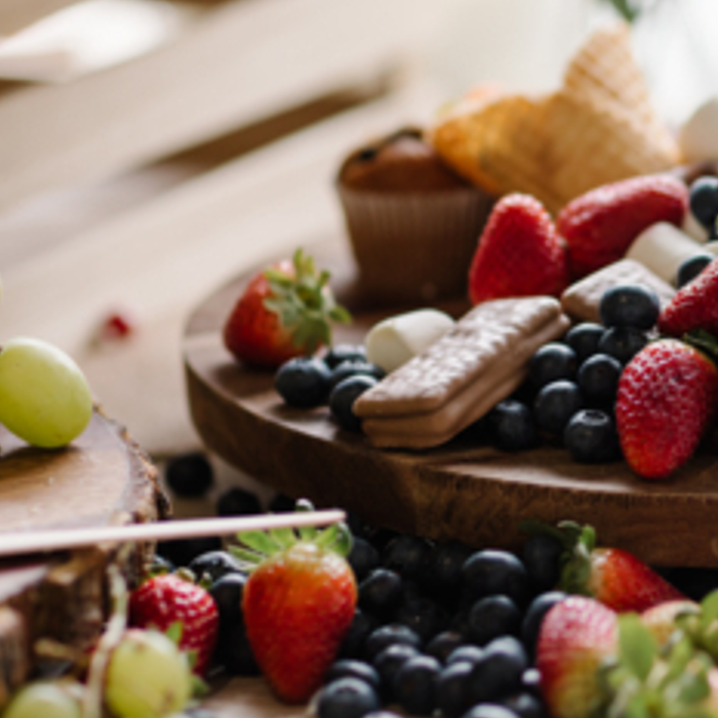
<question>Checking: how far is the strawberry green calyx located at (303, 303) from my camera right now (mm)? A rough figure will do. Digits only.</question>
<answer>760</answer>
<question>Which one is closer up, the surface at (556, 137) or the surface at (550, 386)?</question>
<answer>surface at (550, 386)</answer>
<question>Using depth, how far is the strawberry green calyx located at (303, 303) from the green grape located at (38, 392) (mm)? A rough figure will do. Digits only.</question>
<answer>132</answer>
<question>Quick one: depth of the strawberry located at (297, 605) (mm)? A rough figure will do. Digits only.</question>
<answer>618</answer>
<question>From this vantage point, how far off is the green grape located at (38, 392) (mm)? A rough figure will do. Digits only.</question>
<answer>644</answer>
<question>In this picture, how far from the camera is the surface at (78, 118) (mm)? A rough figure will do. Digits only.</question>
<answer>917</answer>
<question>is the surface at (266, 328) further away than 1700 mm from cam</question>
<answer>no</answer>
